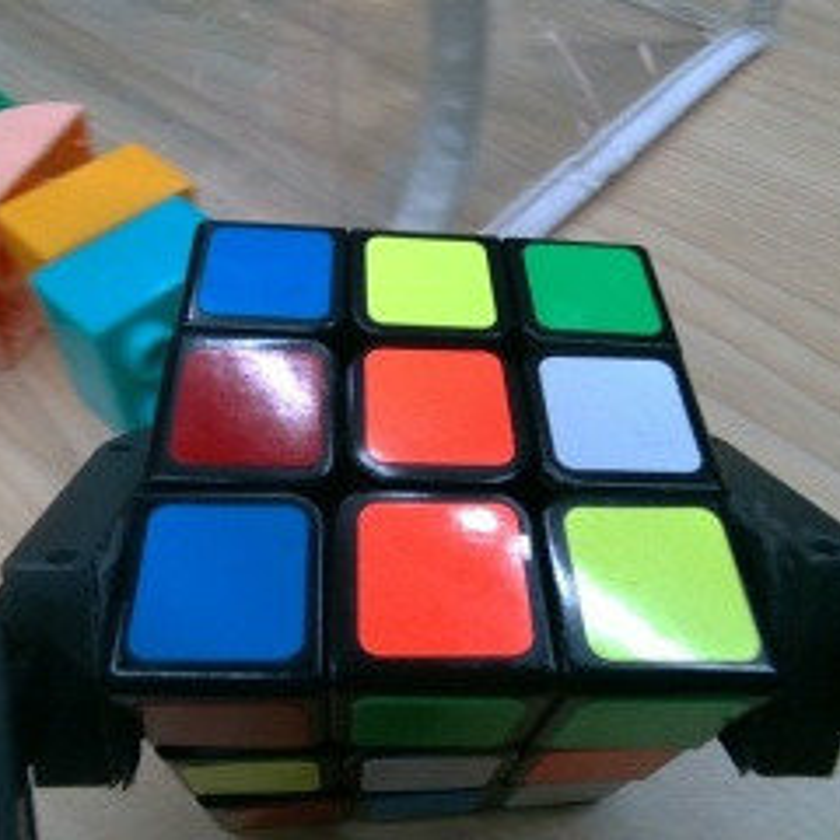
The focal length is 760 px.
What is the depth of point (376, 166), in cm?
19.9
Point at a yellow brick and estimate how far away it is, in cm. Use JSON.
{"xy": [71, 208], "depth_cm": 13.7}
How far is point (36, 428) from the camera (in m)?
0.146
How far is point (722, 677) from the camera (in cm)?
6.1
